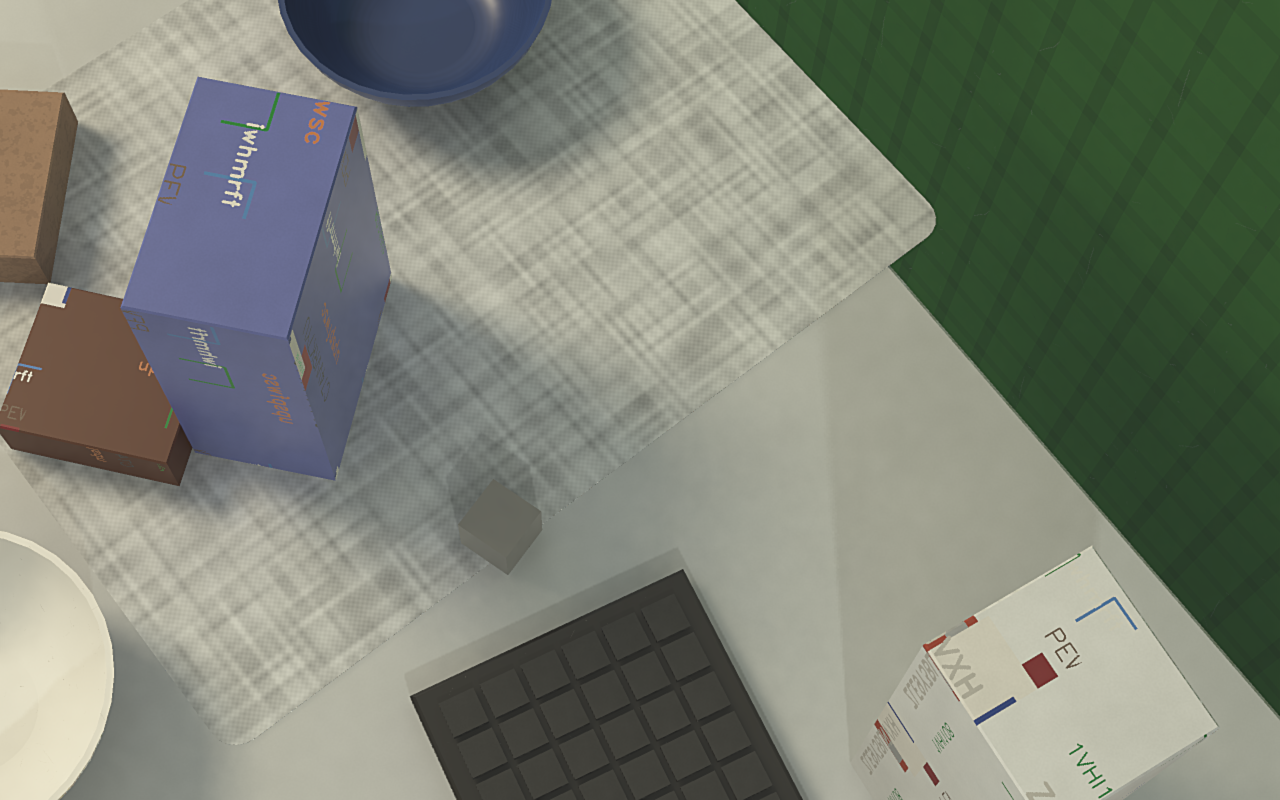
(1) Distance from the box @ (x=263, y=277) to the cube @ (x=500, y=527) (millimeters)? Number only.
Solution: 166
(2) Give me the range from the camera to the cube @ (x=500, y=527). Give it in millimeters. Number only.
Solution: 845
(3) Looking at this photo, is the point at (x=369, y=354) farther from the camera than the point at (x=206, y=300)? True or false?
Solution: True
(4) Which one is farther, camera-wise: the box @ (x=263, y=277) or the point at (x=386, y=198)?
Solution: point at (x=386, y=198)
(5) Estimate how far from the lens the point at (x=209, y=564) is. Give it in millimeters. Number only.
Solution: 862
(6) How far away from the viewer does the point at (x=682, y=637) sit (millimeters)? Number only.
Solution: 839
